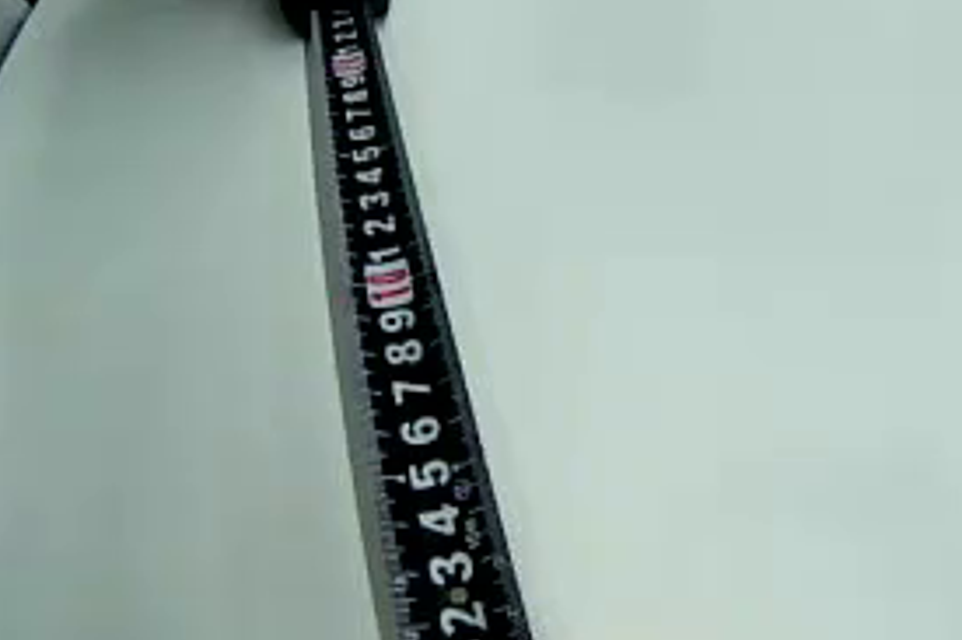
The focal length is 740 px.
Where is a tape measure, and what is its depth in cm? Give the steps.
Position in the image: (411, 424)
Endpoints: (349, 389), (457, 361)
Apparent size = √((457 - 349)² + (389 - 361)²) = 112 px
True size ≈ 2.5 cm
Distance = focal length × true size / apparent size = 740 × 2.5 / 112 = 16.5 cm
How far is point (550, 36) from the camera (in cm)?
25.7
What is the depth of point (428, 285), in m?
0.179
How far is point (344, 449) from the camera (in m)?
0.164
